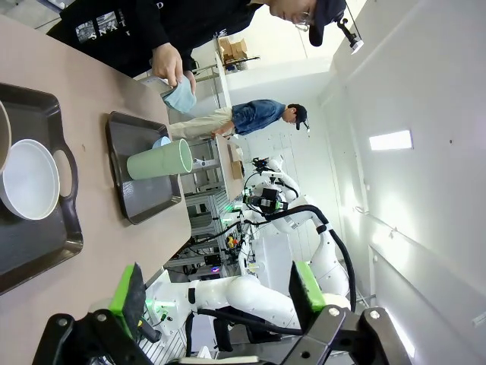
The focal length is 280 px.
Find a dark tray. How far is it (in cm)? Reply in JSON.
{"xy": [34, 246], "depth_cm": 34.2}
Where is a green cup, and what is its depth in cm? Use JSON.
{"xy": [171, 159], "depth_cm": 65.2}
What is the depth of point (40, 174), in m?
0.350
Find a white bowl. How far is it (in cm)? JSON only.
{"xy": [29, 182], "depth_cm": 34.2}
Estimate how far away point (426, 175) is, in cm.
221.6
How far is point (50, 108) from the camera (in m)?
0.404
